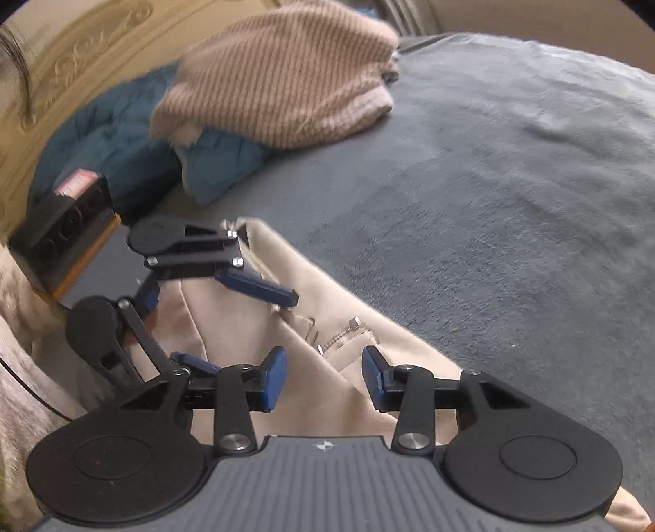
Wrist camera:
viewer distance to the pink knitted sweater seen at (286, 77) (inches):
16.7
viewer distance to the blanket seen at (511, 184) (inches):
9.2
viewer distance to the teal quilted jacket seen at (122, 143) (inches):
25.0
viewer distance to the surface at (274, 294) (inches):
8.2
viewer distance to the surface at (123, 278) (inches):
7.1
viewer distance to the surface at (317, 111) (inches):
17.1
